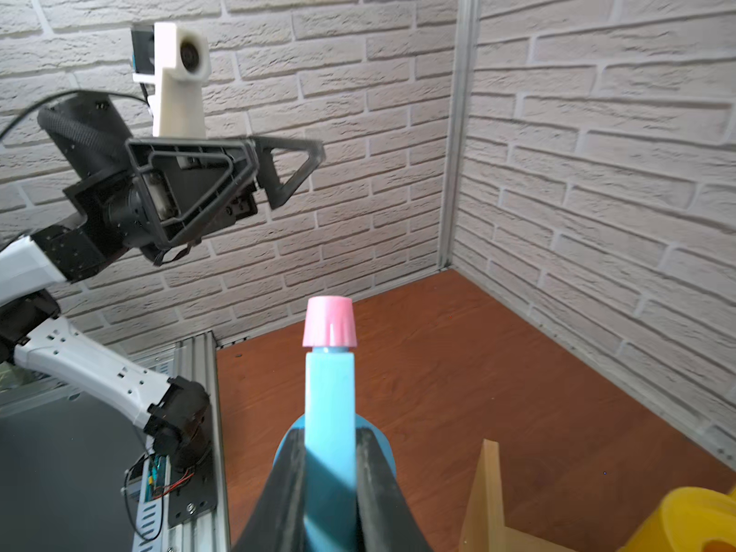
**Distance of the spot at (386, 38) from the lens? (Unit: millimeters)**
Close to 661mm.

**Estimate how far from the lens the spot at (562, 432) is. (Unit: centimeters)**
That's 56.9cm.

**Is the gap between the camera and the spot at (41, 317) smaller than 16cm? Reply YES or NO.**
NO

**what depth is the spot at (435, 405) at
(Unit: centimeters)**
Approximately 60.5cm.

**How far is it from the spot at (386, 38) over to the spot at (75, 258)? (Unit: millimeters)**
Looks like 682mm.

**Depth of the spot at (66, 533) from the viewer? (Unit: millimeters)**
Somewhere near 423mm.

